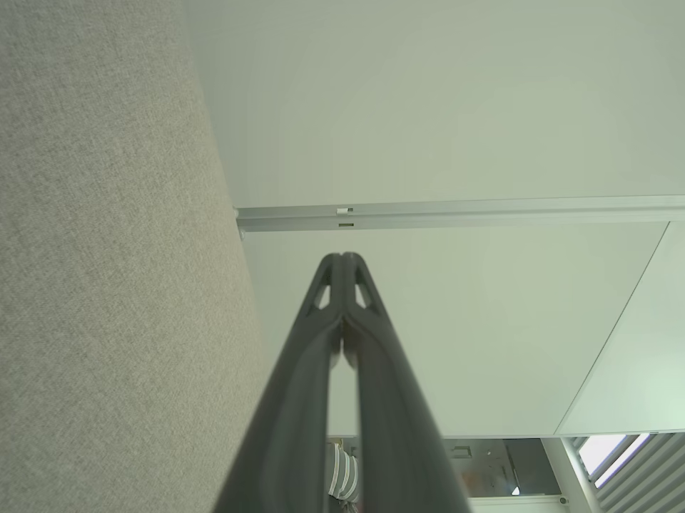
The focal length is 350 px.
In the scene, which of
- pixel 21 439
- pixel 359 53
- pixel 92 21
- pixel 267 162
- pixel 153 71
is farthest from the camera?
pixel 267 162

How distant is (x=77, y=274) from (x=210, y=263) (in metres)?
0.151

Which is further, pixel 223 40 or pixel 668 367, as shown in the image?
pixel 668 367

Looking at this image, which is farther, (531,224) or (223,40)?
(531,224)

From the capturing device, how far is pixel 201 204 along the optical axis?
29.9cm

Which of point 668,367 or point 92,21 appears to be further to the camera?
point 668,367

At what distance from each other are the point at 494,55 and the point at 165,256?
1.780 feet

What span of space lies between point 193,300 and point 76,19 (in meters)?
0.194

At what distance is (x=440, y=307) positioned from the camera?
2.793ft

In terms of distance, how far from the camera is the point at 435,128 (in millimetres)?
593

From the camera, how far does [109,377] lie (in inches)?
7.20

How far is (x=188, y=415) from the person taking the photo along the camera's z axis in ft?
0.868

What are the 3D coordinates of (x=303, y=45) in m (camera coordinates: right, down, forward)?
(-0.060, -0.331, 0.536)

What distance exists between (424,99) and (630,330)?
75.0 cm

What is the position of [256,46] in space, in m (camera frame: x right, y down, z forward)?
(-0.136, -0.335, 0.541)

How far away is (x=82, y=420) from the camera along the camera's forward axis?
164mm

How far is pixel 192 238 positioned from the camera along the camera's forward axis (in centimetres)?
27.9

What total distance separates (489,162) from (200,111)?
0.502 m

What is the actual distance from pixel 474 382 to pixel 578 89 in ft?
2.534

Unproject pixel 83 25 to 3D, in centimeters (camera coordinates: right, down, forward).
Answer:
(-13.2, -11.9, 16.5)

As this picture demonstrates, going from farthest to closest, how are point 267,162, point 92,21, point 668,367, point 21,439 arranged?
point 668,367 > point 267,162 > point 92,21 > point 21,439

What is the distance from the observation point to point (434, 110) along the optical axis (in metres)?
0.576

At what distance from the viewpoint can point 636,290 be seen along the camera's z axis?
0.769m
